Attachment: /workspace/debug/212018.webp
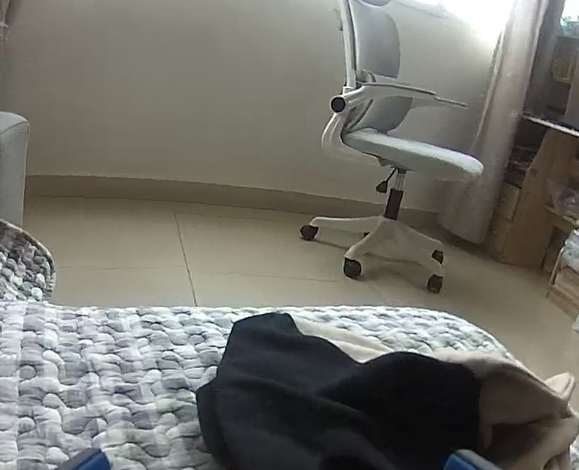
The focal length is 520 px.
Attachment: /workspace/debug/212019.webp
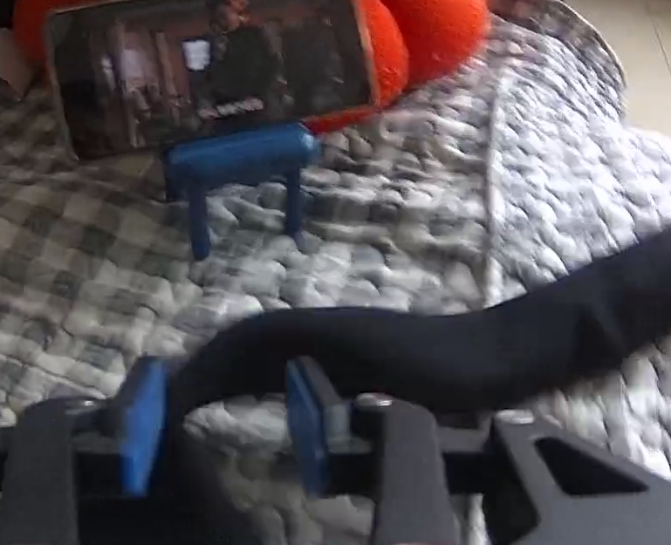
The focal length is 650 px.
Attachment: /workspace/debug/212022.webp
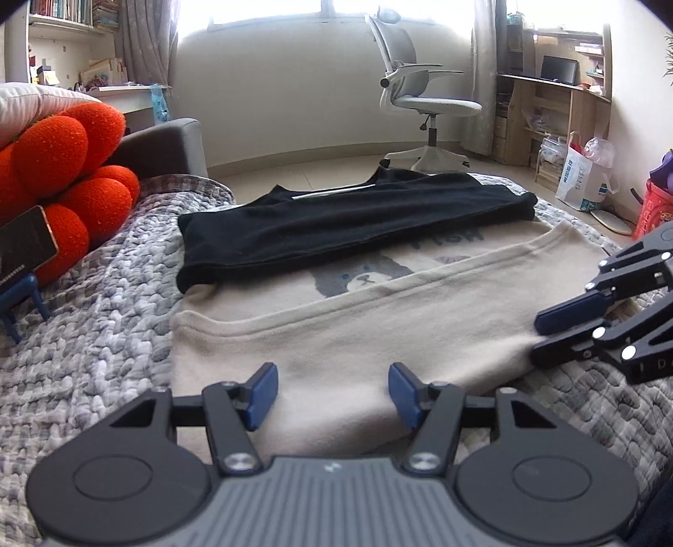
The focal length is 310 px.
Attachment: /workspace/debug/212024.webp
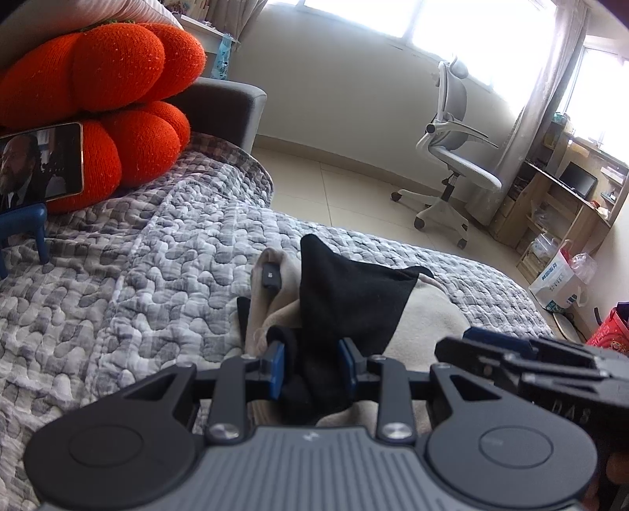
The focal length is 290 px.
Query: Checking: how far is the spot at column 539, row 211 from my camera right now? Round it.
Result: About 1.8 meters
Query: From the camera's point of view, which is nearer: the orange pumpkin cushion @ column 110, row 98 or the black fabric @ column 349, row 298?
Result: The black fabric
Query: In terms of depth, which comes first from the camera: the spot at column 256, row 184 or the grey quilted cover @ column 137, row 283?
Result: The grey quilted cover @ column 137, row 283
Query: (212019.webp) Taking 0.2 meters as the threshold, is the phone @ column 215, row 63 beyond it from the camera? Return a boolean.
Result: True
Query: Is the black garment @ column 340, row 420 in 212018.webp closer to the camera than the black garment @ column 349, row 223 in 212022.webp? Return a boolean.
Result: True
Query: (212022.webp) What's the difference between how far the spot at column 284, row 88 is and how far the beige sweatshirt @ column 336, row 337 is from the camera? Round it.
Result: About 1.5 meters
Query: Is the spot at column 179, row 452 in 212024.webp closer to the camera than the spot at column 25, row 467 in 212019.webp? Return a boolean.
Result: True
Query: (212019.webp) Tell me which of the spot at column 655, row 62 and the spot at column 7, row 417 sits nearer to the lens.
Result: The spot at column 7, row 417
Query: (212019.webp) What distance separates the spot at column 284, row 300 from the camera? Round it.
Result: About 0.3 meters
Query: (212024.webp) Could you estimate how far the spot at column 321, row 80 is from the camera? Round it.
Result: About 1.7 meters
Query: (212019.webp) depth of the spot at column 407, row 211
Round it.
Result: About 0.4 meters
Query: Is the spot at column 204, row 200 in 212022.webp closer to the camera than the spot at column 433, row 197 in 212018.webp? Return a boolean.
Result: True
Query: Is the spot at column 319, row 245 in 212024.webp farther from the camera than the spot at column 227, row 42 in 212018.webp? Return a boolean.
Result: False
